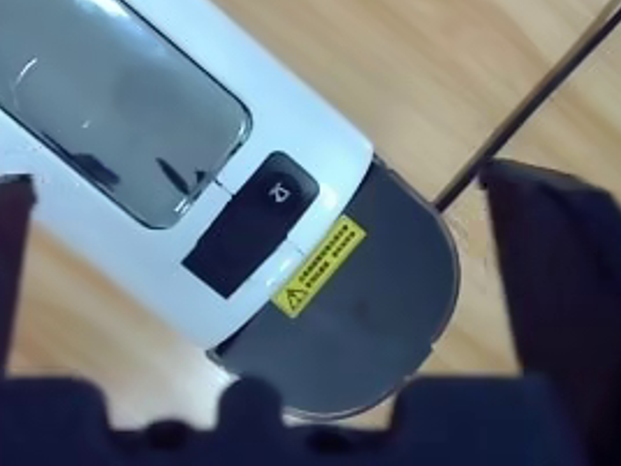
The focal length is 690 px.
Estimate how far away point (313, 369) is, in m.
0.273
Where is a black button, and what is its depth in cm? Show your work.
Position in the image: (265, 207)
Opposite edges: (206, 281), (300, 167)
Size in pixels = sqrt((300 - 206)^2 + (281 - 167)^2) = 148 px
True size: about 4.7 cm
Distance from the camera = focal length * true size / size in pixels = 690 * 4.7 / 148 = 21.9 cm
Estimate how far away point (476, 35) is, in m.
0.446
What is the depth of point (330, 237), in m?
0.273
